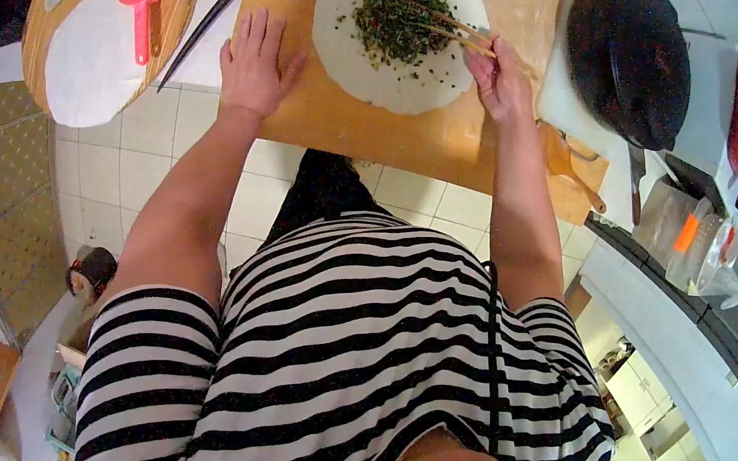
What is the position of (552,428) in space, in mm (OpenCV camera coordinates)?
(126, 132, 152)

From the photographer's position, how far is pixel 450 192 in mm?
1386

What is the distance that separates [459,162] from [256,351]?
1.416 feet

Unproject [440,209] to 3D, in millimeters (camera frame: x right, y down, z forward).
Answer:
(333, -96, 1428)

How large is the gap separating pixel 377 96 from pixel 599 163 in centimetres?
47.6

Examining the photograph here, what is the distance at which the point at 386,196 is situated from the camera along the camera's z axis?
4.283 ft

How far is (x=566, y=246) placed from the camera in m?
1.580

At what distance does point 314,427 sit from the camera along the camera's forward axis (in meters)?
0.130

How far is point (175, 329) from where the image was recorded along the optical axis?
15.9 cm

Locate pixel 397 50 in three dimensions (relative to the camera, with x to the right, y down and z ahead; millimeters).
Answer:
(42, -253, 385)

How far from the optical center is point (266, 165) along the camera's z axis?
3.683ft

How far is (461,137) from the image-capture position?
468 mm

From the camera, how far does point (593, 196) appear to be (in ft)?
1.809

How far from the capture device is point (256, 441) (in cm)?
11.8

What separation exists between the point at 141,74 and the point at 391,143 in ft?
1.368
